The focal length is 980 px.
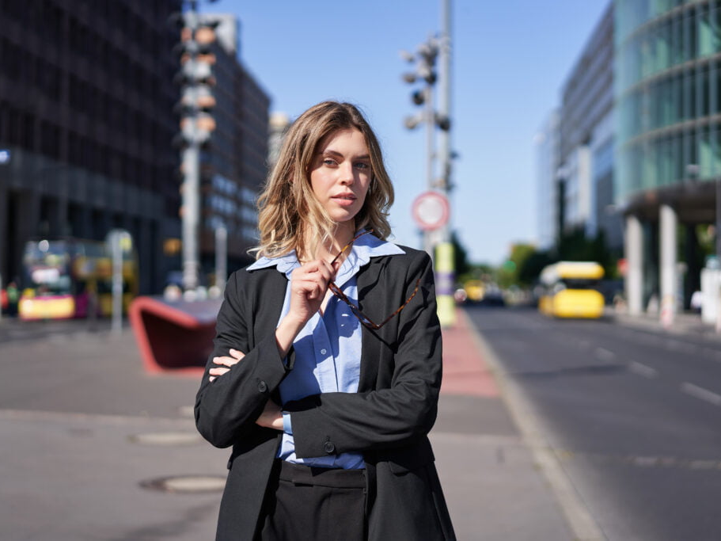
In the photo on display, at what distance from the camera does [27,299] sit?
1509 inches

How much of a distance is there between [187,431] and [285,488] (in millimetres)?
7601

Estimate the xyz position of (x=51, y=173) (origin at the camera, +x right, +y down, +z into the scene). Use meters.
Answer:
(-15.58, -4.90, 49.78)

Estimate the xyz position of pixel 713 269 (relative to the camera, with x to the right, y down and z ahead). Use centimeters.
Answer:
(1603, -4, 4453)

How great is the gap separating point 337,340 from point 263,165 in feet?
2.70

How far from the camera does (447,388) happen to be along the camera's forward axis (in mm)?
14322

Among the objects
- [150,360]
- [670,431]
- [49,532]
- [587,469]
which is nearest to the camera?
[49,532]

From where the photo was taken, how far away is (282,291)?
94.7 inches

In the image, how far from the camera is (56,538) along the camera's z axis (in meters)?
5.31

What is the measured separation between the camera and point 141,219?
6712 cm

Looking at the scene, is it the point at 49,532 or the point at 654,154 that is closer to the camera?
the point at 49,532

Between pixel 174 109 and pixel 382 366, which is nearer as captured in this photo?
pixel 382 366

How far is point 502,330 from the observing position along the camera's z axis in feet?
123

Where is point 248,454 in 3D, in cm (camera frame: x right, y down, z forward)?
(-27, 44, 235)

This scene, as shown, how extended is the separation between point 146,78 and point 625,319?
3482 cm

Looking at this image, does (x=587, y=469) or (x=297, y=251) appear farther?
(x=587, y=469)

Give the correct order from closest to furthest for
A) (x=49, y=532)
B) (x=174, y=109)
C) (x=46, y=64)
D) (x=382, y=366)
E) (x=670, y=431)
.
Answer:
(x=382, y=366), (x=49, y=532), (x=670, y=431), (x=174, y=109), (x=46, y=64)

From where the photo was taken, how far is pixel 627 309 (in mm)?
69534

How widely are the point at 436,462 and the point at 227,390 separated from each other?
238 inches

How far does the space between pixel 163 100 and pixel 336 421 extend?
70.1 m

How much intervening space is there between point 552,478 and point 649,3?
2099 inches

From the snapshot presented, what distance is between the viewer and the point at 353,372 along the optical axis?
2350mm

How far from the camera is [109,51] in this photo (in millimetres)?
57643
